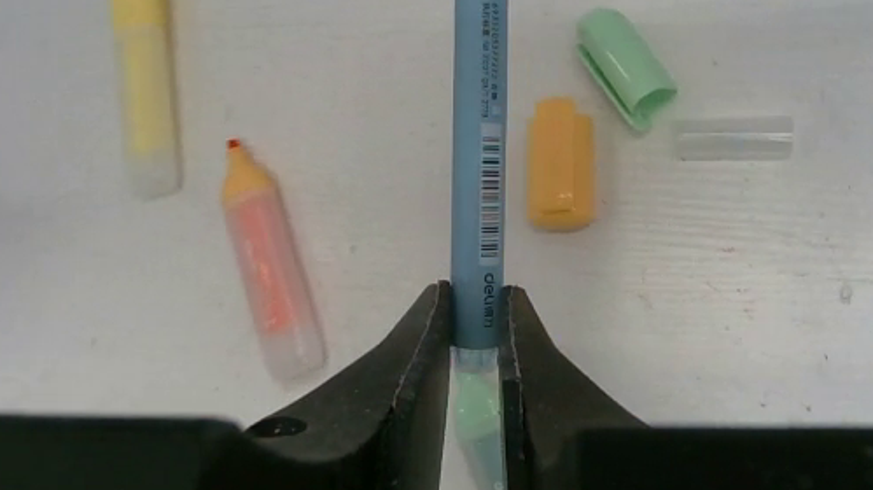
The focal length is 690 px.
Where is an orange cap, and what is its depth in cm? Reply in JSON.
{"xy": [560, 163], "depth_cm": 24.1}
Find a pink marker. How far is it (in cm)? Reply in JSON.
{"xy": [273, 263], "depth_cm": 27.1}
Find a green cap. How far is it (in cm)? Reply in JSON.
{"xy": [625, 67], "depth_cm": 23.9}
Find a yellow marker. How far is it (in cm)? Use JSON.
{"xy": [144, 70], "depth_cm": 30.1}
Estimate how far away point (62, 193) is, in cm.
32.1
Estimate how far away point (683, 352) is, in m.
0.23
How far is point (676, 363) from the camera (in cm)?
23.5
